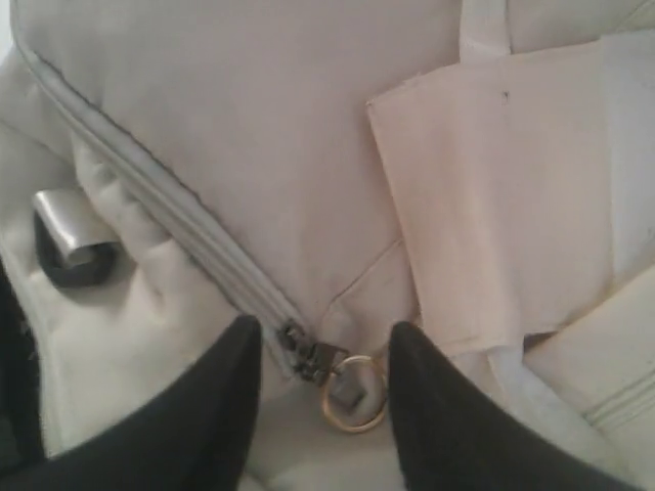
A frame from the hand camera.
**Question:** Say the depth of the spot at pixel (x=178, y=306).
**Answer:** 19.1 cm

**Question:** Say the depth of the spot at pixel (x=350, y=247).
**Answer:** 21.0 cm

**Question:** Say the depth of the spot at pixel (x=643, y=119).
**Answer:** 19.3 cm

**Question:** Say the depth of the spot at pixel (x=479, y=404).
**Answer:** 8.3 cm

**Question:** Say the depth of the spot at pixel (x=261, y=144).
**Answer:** 19.2 cm

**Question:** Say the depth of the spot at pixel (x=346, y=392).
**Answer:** 20.8 cm

